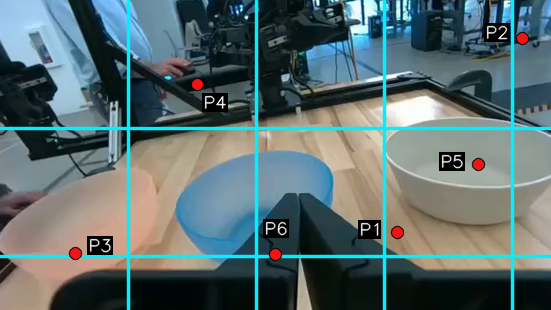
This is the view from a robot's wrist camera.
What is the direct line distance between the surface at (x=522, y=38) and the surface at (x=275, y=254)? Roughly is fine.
4780 mm
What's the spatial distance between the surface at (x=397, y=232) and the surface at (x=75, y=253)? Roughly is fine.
333 mm
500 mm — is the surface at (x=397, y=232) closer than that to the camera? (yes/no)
yes
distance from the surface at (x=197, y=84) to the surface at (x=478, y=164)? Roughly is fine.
940 mm
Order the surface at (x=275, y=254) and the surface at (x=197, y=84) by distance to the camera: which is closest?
the surface at (x=275, y=254)
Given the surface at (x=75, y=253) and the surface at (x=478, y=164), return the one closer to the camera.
the surface at (x=75, y=253)
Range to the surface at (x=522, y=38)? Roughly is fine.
3597 mm
